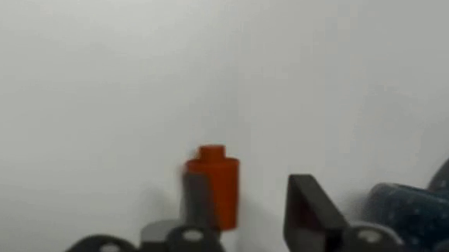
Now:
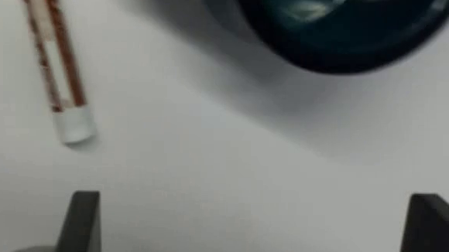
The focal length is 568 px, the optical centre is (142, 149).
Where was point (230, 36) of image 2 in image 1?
out of view
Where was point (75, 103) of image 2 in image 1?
out of view
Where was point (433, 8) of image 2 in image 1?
out of view
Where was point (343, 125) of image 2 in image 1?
out of view
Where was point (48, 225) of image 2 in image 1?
out of view
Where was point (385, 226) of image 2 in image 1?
out of view
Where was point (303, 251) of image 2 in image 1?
out of view
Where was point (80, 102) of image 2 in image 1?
out of view
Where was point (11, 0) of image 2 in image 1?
out of view
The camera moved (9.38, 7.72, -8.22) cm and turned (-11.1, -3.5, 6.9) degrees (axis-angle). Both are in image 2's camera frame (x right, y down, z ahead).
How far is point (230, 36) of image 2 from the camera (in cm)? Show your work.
Same point in image 1: out of view, so can't triangulate
Depth ≈ 29.9 cm
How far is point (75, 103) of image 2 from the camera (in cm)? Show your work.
Same point in image 1: out of view, so can't triangulate
Depth ≈ 29.3 cm
